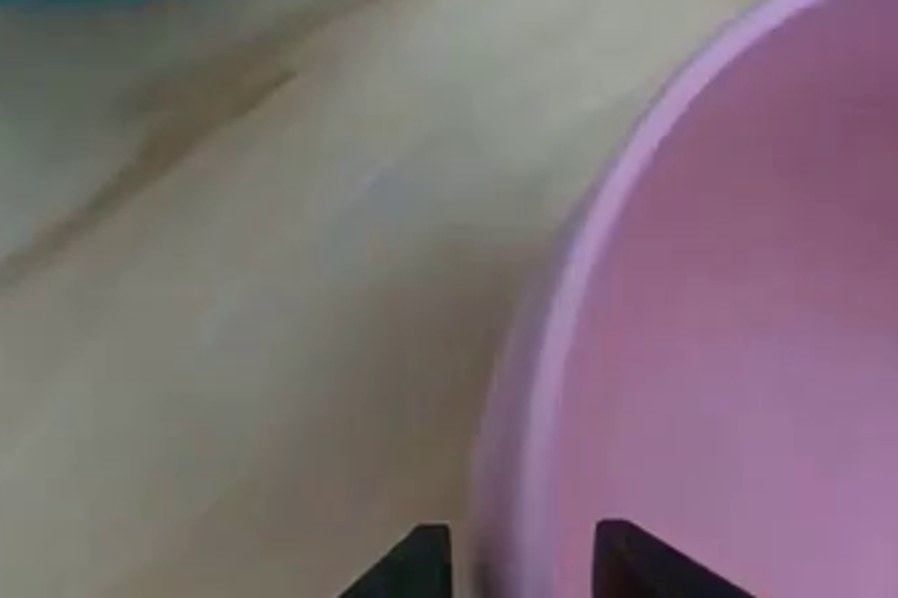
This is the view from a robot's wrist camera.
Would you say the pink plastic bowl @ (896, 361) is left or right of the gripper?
Right, no doubt.

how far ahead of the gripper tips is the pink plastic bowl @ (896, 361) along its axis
Still 5.7 cm.

